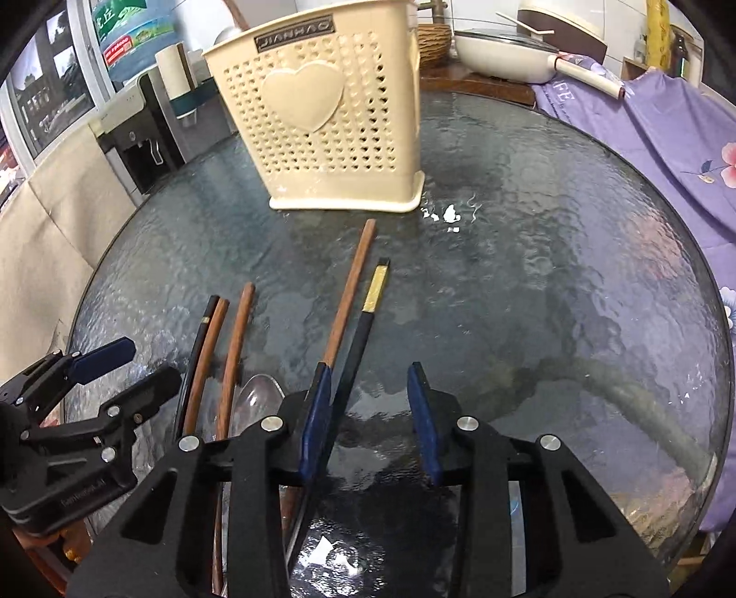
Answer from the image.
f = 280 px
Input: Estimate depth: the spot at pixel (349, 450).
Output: About 119 millimeters.
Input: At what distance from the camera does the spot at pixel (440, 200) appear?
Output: About 214 millimeters.
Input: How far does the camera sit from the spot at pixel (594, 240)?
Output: About 171 millimeters.
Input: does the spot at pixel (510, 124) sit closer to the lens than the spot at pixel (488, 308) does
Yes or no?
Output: No.
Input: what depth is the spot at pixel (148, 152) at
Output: About 633 millimeters.
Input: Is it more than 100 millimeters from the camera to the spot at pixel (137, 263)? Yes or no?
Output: Yes.
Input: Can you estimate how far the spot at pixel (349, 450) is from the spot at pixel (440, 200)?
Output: About 189 millimeters.
